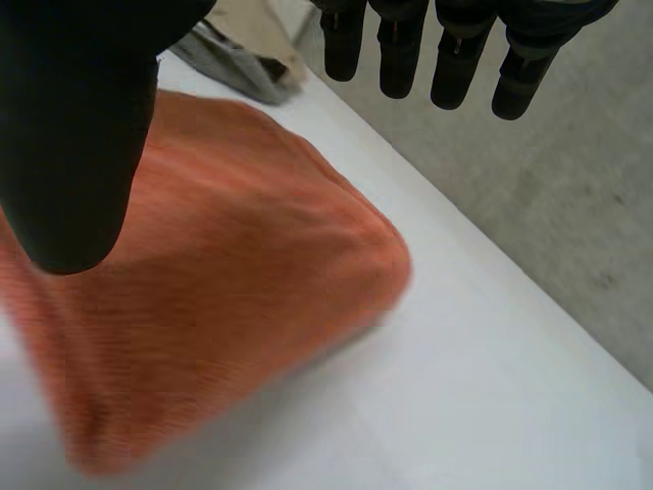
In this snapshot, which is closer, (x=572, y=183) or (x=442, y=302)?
(x=442, y=302)

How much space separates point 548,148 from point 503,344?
1.289 ft

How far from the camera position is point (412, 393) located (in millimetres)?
245

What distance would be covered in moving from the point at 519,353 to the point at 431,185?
1.325 feet

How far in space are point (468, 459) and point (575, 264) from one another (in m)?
0.494

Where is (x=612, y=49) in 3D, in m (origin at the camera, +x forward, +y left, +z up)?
(0.569, -0.414, 0.275)

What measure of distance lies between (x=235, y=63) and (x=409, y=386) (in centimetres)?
39.1

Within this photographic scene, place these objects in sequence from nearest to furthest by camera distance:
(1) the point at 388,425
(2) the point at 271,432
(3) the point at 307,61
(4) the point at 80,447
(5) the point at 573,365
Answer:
(4) the point at 80,447 → (2) the point at 271,432 → (1) the point at 388,425 → (5) the point at 573,365 → (3) the point at 307,61

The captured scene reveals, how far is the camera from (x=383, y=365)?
250mm

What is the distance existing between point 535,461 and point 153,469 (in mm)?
244

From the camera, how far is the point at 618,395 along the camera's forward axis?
1.526 feet

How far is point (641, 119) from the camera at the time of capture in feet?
1.815

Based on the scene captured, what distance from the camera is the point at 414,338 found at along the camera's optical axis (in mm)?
294

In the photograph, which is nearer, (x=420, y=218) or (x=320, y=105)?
(x=420, y=218)

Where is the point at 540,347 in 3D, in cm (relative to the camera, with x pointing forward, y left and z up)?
(42.7, -23.3, -11.3)

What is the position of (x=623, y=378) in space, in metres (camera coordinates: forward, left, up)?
(0.535, -0.405, -0.184)

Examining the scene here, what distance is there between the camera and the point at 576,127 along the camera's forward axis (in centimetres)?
60.0

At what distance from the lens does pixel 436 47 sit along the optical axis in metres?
0.726

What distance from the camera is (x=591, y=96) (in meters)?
0.586

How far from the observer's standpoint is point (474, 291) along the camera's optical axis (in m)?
0.437

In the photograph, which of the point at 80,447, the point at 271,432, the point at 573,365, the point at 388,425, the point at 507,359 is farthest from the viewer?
the point at 573,365

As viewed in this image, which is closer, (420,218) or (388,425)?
(388,425)

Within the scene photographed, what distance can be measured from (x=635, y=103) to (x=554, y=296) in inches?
11.69
